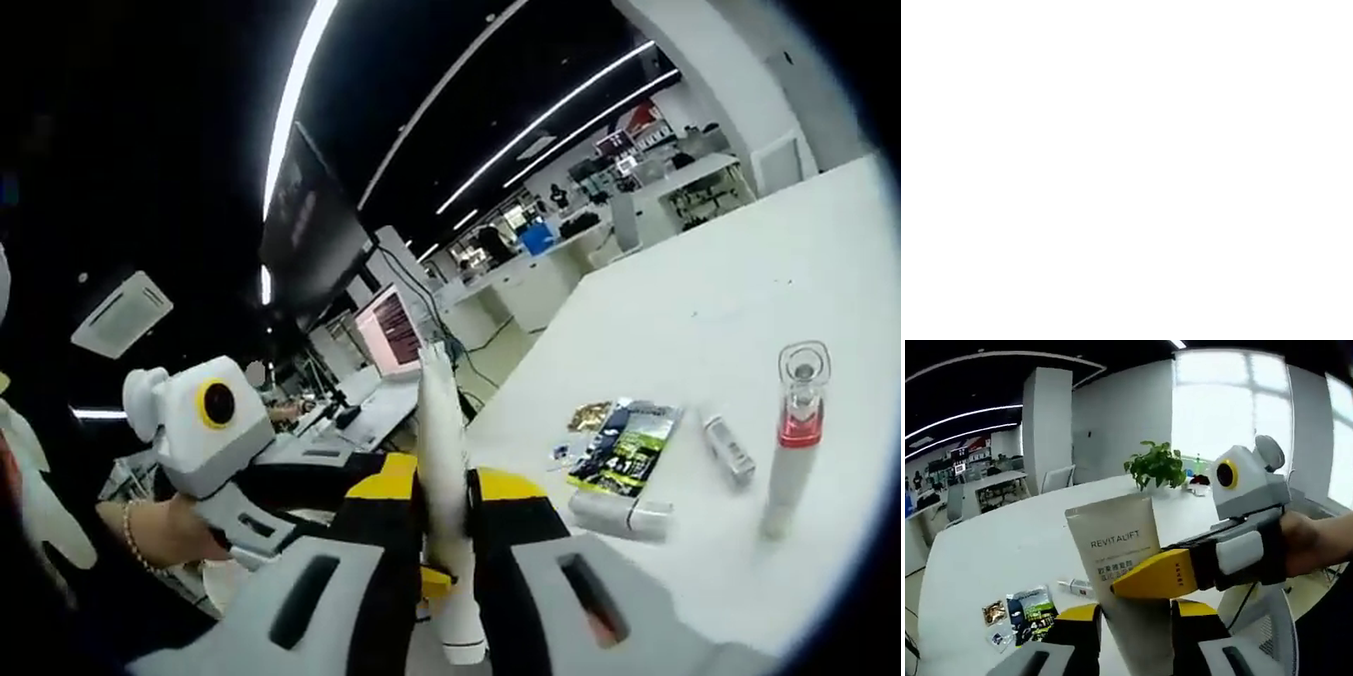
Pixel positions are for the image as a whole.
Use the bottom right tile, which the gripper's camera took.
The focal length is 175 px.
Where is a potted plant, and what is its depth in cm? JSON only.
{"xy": [1156, 465], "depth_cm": 96.1}
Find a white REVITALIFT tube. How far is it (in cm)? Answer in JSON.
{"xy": [1123, 569], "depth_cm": 9.7}
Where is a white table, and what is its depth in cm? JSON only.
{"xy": [1003, 547], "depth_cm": 51.7}
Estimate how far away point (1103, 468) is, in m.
3.351
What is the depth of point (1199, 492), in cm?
117.6
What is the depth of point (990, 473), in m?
2.545
